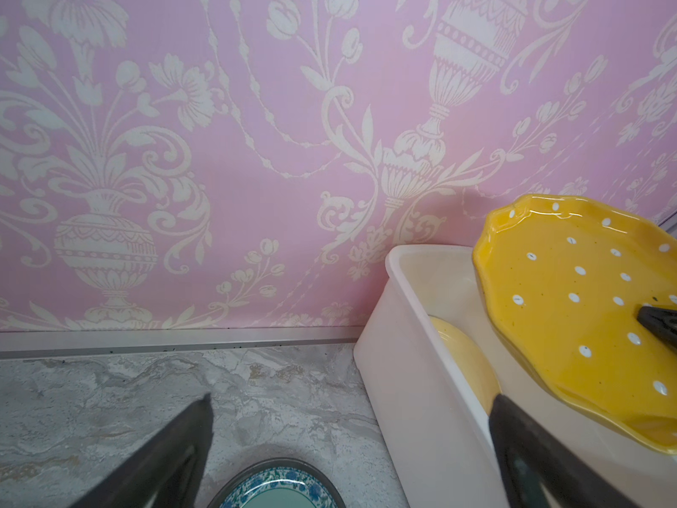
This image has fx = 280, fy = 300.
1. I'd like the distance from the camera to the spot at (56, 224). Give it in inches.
Roughly 10.4 inches.
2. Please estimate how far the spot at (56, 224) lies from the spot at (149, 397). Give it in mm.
Roughly 183 millimeters.
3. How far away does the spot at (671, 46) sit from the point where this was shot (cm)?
Roughly 28.3 centimeters.
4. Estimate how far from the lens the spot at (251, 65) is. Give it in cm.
Roughly 21.7 centimeters.
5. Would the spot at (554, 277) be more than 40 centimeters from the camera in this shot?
No.
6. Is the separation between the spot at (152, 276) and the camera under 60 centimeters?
Yes.
